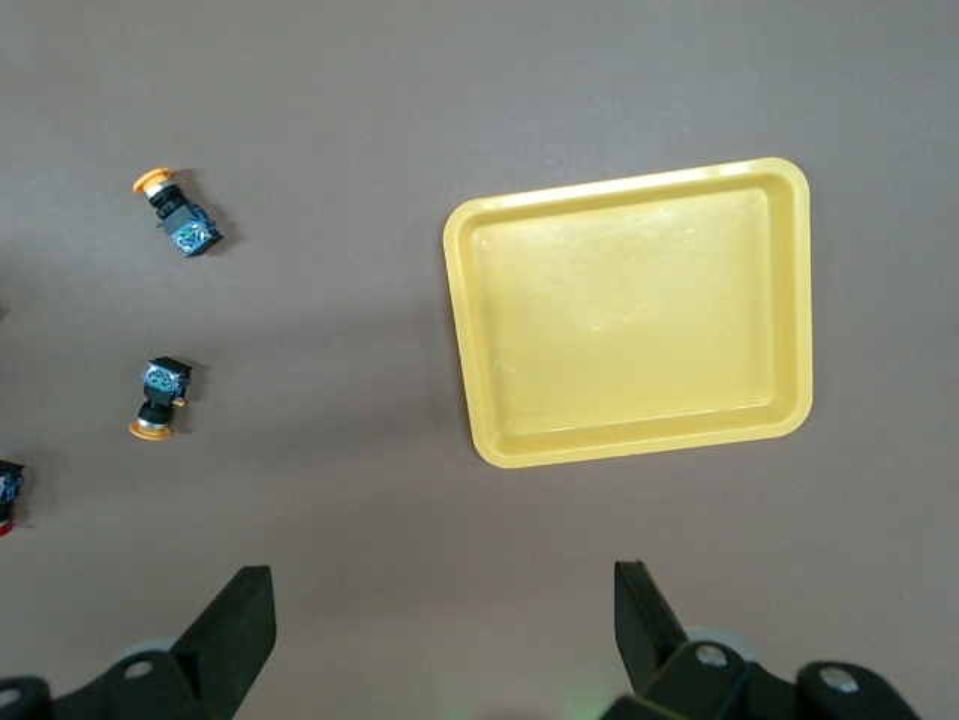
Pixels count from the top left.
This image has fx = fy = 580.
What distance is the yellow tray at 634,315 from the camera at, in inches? 22.4
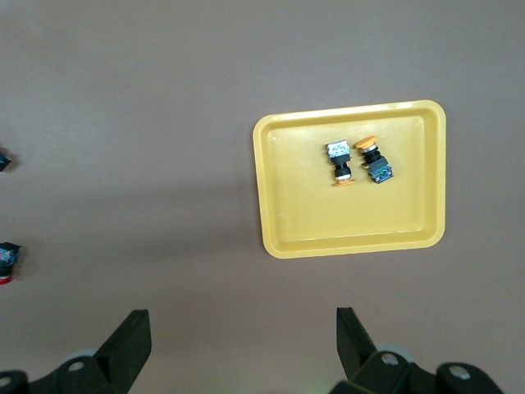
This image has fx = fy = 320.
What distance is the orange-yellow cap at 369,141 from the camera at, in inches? 21.5
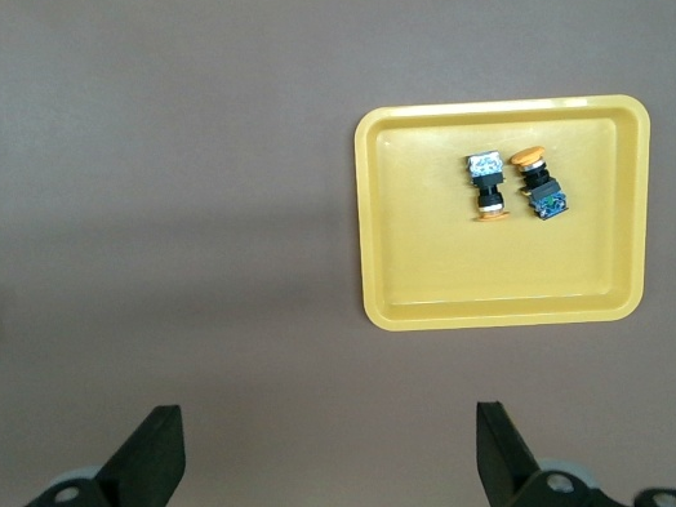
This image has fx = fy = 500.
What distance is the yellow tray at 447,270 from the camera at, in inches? 24.2
